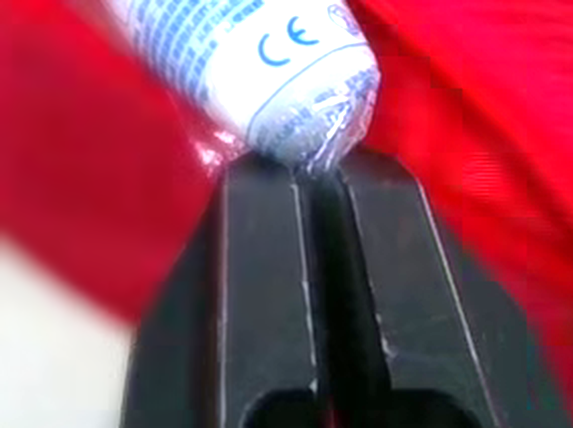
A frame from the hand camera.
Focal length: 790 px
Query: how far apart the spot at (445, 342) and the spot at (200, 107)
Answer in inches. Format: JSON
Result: {"value_in": 1.6}
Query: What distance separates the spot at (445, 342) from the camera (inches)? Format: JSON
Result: {"value_in": 2.5}
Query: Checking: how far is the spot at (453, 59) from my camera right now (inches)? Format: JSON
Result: {"value_in": 3.7}
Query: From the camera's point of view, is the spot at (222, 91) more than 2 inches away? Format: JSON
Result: {"value": true}
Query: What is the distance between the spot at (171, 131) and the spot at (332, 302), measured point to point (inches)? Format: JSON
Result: {"value_in": 1.5}
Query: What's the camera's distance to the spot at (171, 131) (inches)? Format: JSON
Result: {"value_in": 3.9}
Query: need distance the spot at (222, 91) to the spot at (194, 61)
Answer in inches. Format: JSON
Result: {"value_in": 0.2}
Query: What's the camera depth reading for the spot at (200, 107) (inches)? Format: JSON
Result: {"value_in": 3.5}
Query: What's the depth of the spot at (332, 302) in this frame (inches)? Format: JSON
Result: {"value_in": 2.9}
